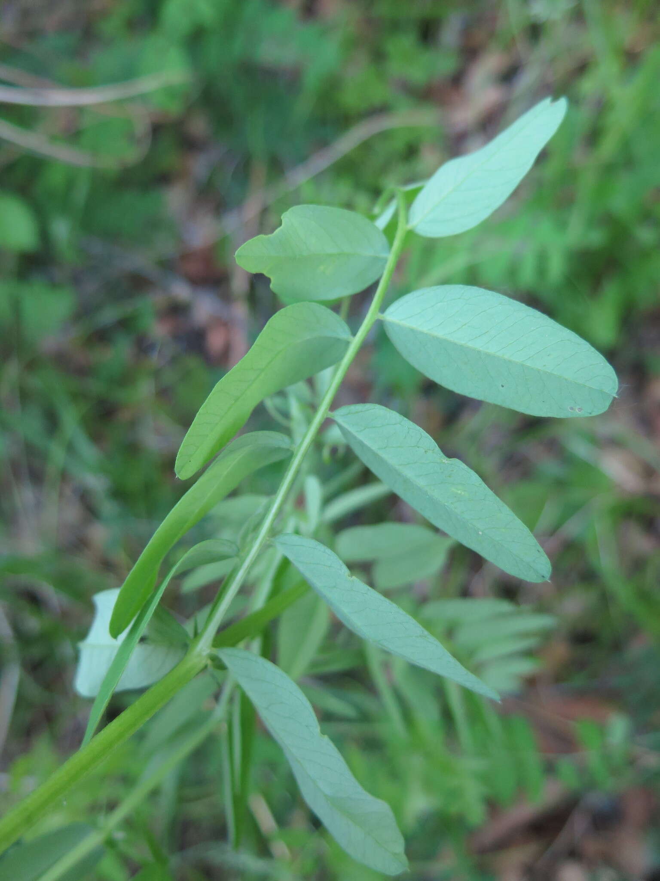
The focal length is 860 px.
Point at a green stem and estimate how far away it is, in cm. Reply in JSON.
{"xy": [305, 442], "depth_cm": 10.9}
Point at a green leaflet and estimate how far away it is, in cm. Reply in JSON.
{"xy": [499, 352], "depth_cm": 10.4}
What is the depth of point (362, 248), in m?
0.120
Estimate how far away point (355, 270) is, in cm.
12.1
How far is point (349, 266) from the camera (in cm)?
11.9
